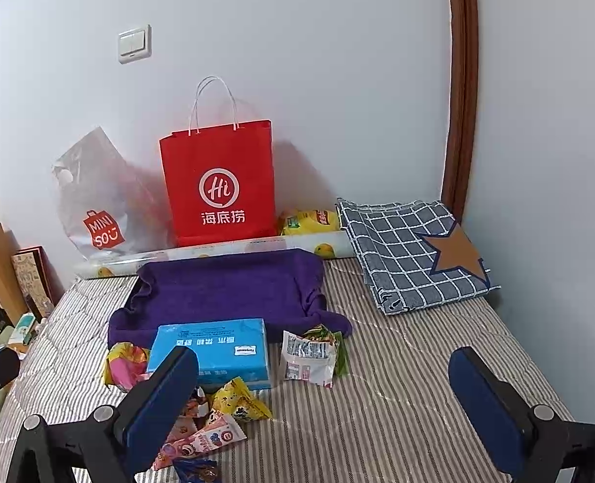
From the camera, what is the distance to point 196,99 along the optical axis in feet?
2.01

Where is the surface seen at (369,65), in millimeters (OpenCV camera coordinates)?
(161, -423, 610)

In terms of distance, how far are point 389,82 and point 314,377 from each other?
2.161 ft

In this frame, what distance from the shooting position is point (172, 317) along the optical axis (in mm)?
479

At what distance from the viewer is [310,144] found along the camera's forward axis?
69.4 centimetres

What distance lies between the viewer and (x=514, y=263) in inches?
20.58

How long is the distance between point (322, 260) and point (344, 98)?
38.6 cm

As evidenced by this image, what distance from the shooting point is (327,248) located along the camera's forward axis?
0.61 meters

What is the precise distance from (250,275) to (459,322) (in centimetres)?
39.3

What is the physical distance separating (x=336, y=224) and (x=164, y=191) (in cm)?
43.6

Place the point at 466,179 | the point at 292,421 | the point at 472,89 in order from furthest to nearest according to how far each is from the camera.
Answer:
the point at 466,179 → the point at 472,89 → the point at 292,421

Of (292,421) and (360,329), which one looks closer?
(292,421)

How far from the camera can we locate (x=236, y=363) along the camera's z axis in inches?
12.90

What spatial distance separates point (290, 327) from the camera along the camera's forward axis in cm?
42.0

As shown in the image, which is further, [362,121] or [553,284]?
[362,121]

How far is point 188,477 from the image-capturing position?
225mm

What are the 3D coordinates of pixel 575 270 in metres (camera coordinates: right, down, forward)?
(0.475, 0.040, 0.348)
